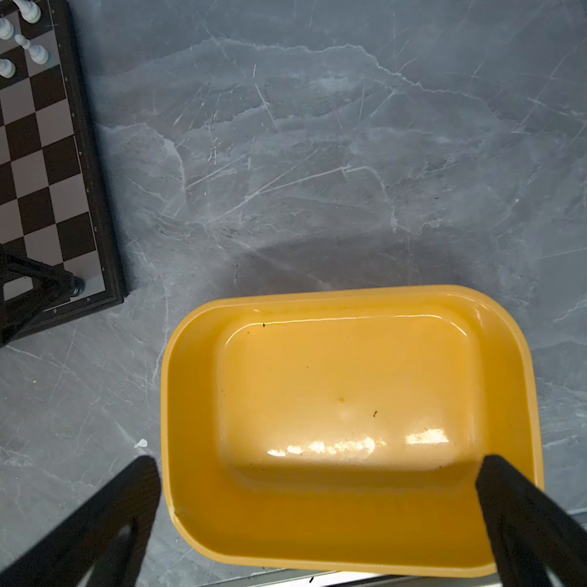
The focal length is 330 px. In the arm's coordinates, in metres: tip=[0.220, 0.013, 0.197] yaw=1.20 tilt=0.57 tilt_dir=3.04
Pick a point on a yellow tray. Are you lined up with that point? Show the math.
Yellow tray: at (343, 402)
Spot straight below the gripper: (351, 367)
Gap right in the image ~ -0.008 m
Gap up in the image ~ -0.028 m
Image right, in the arm's axes = (cos(yaw), sin(yaw)) = (cos(1.20), sin(1.20)) = (0.362, 0.932)
Image up, in the arm's axes = (-sin(yaw), cos(yaw)) = (-0.932, 0.362)
Move = gap right * image right + gap up * image up = -0.008 * (0.362, 0.932) + (-0.028) * (-0.932, 0.362) = (0.023, -0.018) m
Target = tip + move = (0.220, 0.013) + (0.023, -0.018) = (0.243, -0.005) m
Distance to move = sqrt(0.023**2 + (-0.018)**2) = 0.029 m
Lined up (within 0.02 m)? 0.029 >= 0.02, so no
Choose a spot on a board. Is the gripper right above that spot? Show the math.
Board: at (36, 206)
Spot straight below the gripper: (351, 367)
Gap right in the image ~ -0.293 m
Gap up in the image ~ 0.138 m
Image right, in the arm's axes = (cos(yaw), sin(yaw)) = (cos(1.20), sin(1.20)) = (0.362, 0.932)
Image up, in the arm's axes = (-sin(yaw), cos(yaw)) = (-0.932, 0.362)
Move = gap right * image right + gap up * image up = -0.293 * (0.362, 0.932) + 0.138 * (-0.932, 0.362) = (-0.235, -0.223) m
Target = tip + move = (0.220, 0.013) + (-0.235, -0.223) = (-0.015, -0.210) m
Distance to move = sqrt((-0.235)**2 + (-0.223)**2) = 0.324 m
Lined up (within 0.02 m)? 0.324 >= 0.02, so no
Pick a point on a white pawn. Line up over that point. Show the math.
White pawn: at (39, 54)
Spot straight below the gripper: (351, 367)
Gap right in the image ~ -0.291 m
Gap up in the image ~ 0.276 m
Image right, in the arm's axes = (cos(yaw), sin(yaw)) = (cos(1.20), sin(1.20)) = (0.362, 0.932)
Image up, in the arm's axes = (-sin(yaw), cos(yaw)) = (-0.932, 0.362)
Move = gap right * image right + gap up * image up = -0.291 * (0.362, 0.932) + 0.276 * (-0.932, 0.362) = (-0.363, -0.171) m
Target = tip + move = (0.220, 0.013) + (-0.363, -0.171) = (-0.143, -0.158) m
Distance to move = sqrt((-0.363)**2 + (-0.171)**2) = 0.401 m
Lined up to begin with (within 0.02 m)? 0.401 >= 0.02, so no
